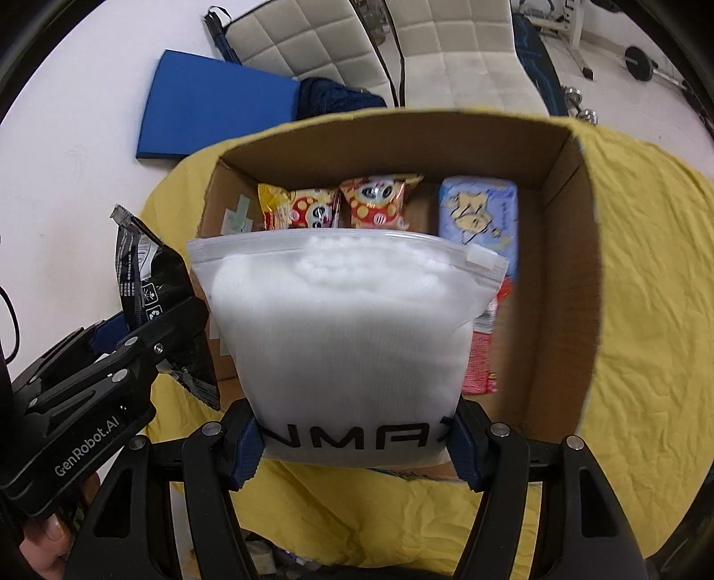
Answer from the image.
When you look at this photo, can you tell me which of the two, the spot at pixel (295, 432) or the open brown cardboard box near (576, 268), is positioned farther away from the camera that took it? The open brown cardboard box near (576, 268).
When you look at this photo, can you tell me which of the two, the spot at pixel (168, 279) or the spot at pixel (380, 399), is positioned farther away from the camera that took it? The spot at pixel (168, 279).
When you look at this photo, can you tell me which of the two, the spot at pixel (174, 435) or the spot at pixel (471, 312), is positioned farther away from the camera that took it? The spot at pixel (174, 435).
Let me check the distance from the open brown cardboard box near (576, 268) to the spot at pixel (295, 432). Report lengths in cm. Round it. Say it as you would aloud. Twenty-one centimetres.
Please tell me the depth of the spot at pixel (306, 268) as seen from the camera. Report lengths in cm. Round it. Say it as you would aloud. Nine centimetres.
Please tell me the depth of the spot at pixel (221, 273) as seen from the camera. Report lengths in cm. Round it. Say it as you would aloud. Nine centimetres.
